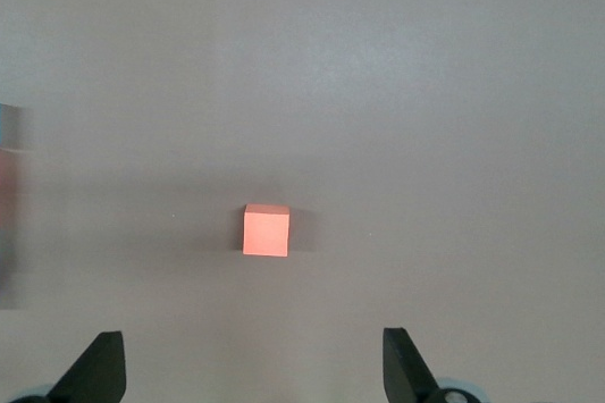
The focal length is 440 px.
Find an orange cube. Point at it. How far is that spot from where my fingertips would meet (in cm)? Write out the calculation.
Where the fingertips would meet: pixel (254, 337), depth ≈ 16.4 cm
Orange cube: pixel (267, 232), depth ≈ 60.6 cm
Forward = object depth - fingertip depth = 60.6 - 16.4 = 44.2 cm
Right of the fingertips ≈ -1.1 cm
Down from the fingertips ≈ 1.5 cm
Straight-line distance = sqrt(forward^2 + right^2 + down^2) = sqrt(44.2^2 + (-1.1)^2 + 1.5^2) = 44.2 cm
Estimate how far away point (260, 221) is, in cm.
60.4
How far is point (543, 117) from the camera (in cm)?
64.3
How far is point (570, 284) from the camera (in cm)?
68.3
